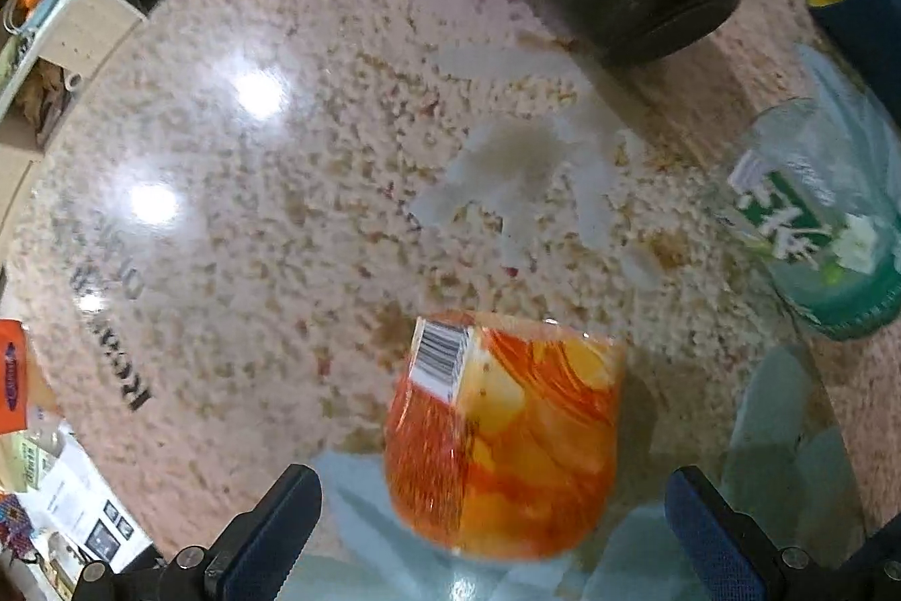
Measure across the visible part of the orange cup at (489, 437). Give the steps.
Actual span: about 5.9 cm
Edge pixels: (386, 431), (617, 445)
Span in pixels = sqrt((617 - 386)^2 + (445 - 431)^2) = 231 px
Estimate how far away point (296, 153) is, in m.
0.13
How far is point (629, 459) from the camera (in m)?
0.16
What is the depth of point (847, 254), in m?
0.09
